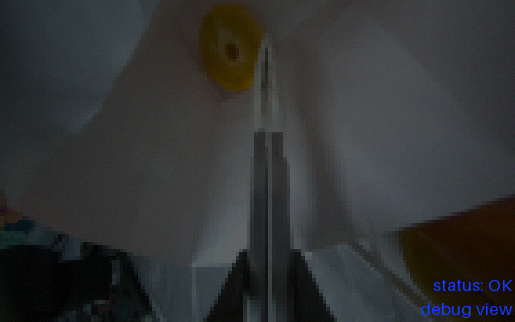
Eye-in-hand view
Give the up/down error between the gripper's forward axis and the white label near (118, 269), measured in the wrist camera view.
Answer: Move 197 mm down.
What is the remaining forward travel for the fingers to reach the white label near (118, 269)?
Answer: Roughly 124 mm ahead of the tips.
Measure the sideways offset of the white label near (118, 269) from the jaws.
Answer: For the white label near (118, 269): 242 mm left.
